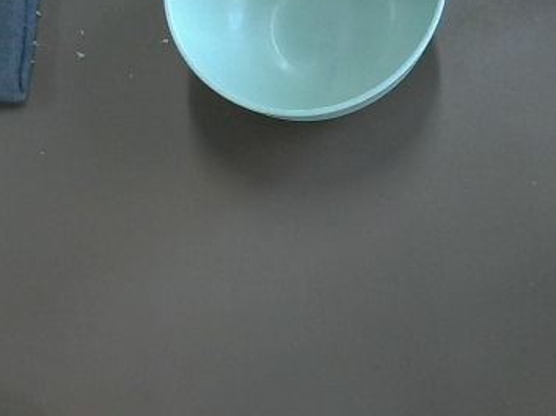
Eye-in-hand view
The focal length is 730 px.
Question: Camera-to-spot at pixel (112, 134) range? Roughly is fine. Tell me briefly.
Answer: About 41 cm from the camera.

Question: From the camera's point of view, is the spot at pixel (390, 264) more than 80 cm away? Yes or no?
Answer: No.

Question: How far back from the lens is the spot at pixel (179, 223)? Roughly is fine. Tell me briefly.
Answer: Depth: 40 cm.

